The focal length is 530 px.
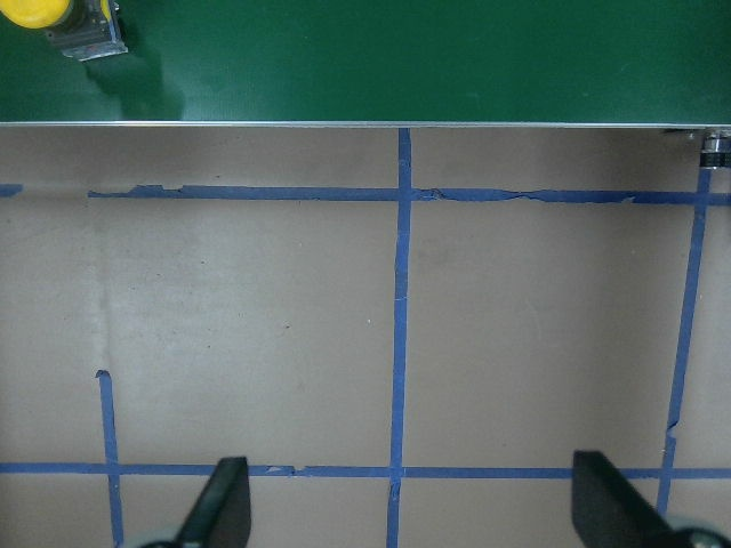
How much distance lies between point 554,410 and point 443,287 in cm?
14.5

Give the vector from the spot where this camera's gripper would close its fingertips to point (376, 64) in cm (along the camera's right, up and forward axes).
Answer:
(-0.8, 19.0, 17.4)

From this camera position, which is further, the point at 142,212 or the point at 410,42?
the point at 142,212

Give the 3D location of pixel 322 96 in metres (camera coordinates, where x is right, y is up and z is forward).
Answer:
(-0.032, 0.111, 0.336)

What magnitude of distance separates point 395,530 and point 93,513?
268mm

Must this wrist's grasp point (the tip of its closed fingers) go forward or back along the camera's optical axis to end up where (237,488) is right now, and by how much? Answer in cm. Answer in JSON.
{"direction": "back", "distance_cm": 2.8}

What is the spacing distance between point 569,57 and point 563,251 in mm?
154

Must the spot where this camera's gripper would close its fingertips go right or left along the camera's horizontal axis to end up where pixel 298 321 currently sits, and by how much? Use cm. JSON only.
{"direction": "left", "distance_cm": 7.2}

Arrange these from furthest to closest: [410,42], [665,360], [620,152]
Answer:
[665,360] → [620,152] → [410,42]

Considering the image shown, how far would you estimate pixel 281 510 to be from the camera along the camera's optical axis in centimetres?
46.5

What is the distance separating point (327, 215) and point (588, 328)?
0.770 ft

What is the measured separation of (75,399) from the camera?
445mm

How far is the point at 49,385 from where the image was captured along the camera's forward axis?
44.3 centimetres

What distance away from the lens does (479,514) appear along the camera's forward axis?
0.467m

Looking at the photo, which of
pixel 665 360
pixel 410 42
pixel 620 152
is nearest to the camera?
pixel 410 42

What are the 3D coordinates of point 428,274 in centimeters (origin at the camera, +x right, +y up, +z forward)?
(4.6, -0.3, 42.9)

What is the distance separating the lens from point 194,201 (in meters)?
0.417

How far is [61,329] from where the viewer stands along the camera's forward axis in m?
0.435

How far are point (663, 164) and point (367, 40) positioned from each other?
254 millimetres

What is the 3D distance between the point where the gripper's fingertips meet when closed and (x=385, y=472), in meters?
0.321

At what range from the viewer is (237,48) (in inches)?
13.10

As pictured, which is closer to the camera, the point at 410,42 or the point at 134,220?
the point at 410,42

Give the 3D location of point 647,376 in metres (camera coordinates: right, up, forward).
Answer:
(0.232, -0.089, 0.445)

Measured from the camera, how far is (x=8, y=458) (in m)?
0.455

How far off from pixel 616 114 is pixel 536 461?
0.293 metres

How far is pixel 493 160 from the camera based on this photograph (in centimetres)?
41.3

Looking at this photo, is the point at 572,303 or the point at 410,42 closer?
the point at 410,42
